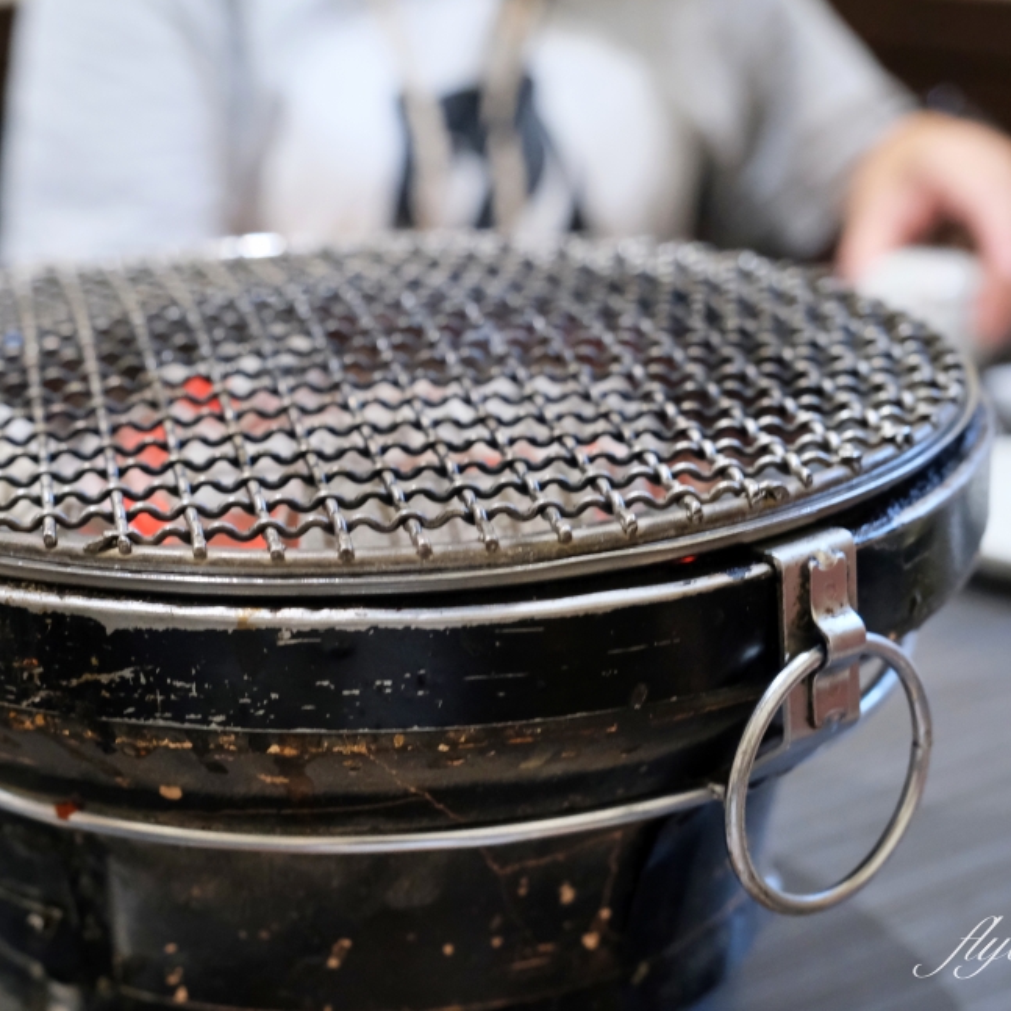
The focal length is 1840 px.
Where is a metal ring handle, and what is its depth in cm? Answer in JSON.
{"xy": [746, 768], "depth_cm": 36.1}
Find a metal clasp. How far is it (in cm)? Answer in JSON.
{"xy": [819, 627], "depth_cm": 35.9}
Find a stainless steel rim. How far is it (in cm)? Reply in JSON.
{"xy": [303, 572], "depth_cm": 34.7}
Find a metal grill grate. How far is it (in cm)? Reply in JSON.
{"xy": [336, 408], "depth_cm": 42.1}
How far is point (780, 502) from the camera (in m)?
0.364
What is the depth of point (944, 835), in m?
0.517
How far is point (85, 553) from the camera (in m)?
0.355
